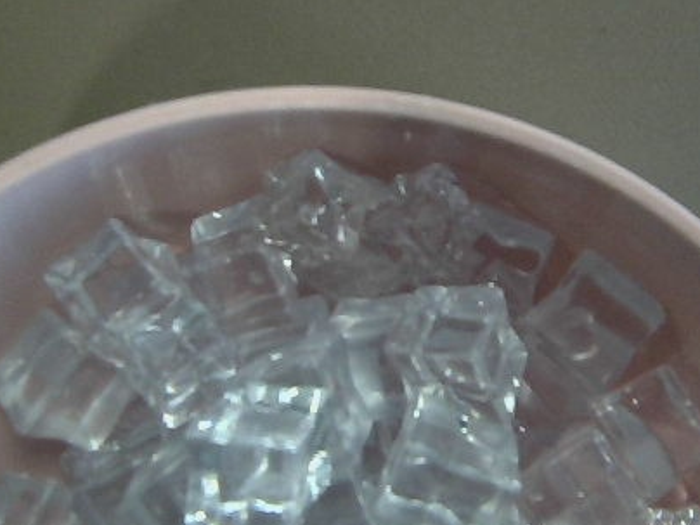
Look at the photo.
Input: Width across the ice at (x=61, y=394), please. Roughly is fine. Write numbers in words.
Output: twenty-nine millimetres
